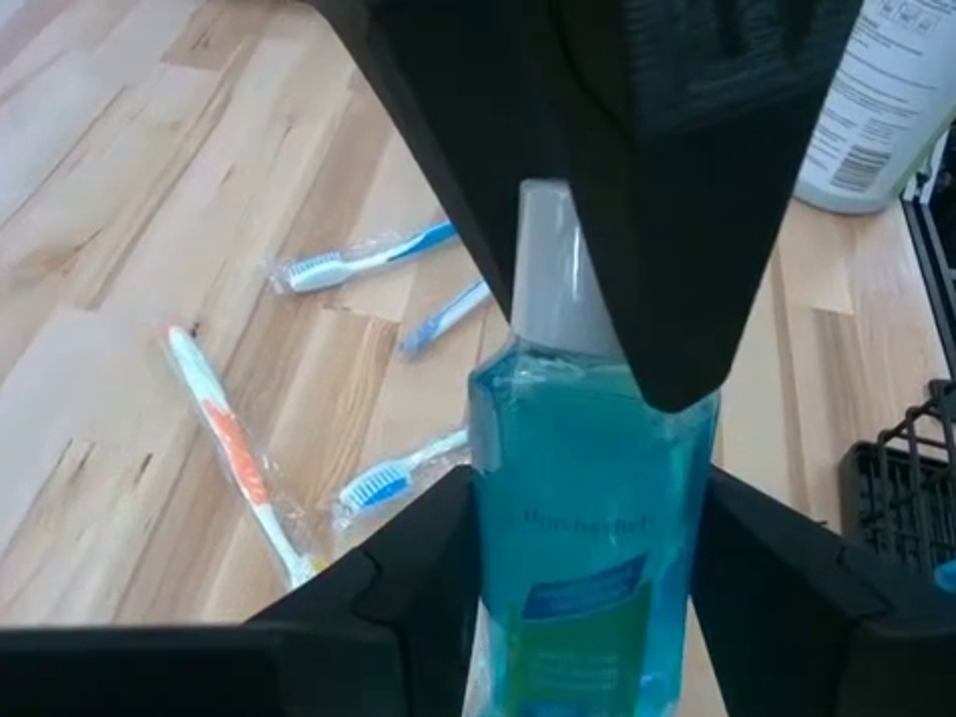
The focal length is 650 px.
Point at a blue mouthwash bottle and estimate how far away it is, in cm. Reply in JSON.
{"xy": [591, 462], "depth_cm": 8.2}
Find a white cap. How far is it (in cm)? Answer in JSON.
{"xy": [559, 310], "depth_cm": 7.6}
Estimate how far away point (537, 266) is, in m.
0.077
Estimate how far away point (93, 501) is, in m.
0.282
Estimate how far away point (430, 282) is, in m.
0.372
